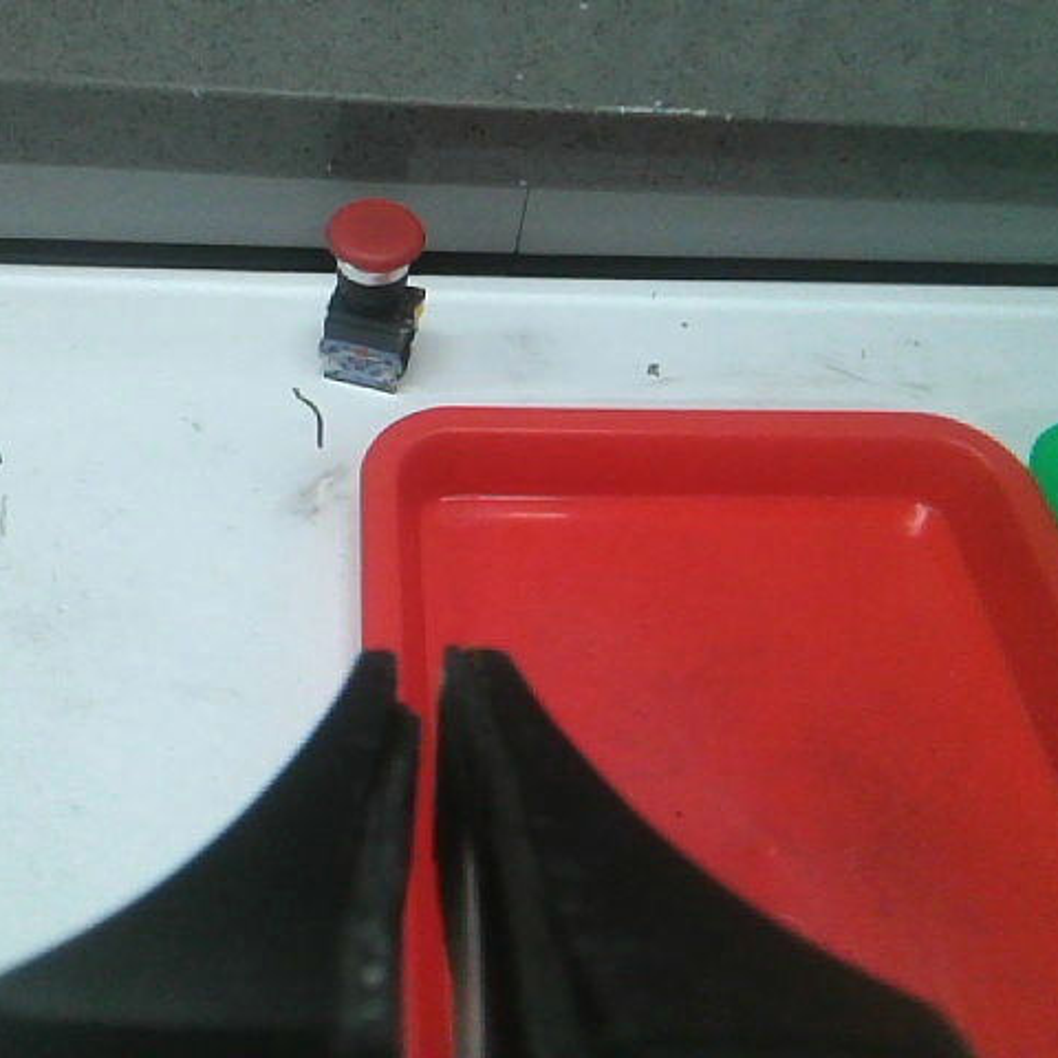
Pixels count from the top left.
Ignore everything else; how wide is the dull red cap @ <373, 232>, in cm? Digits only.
3.7
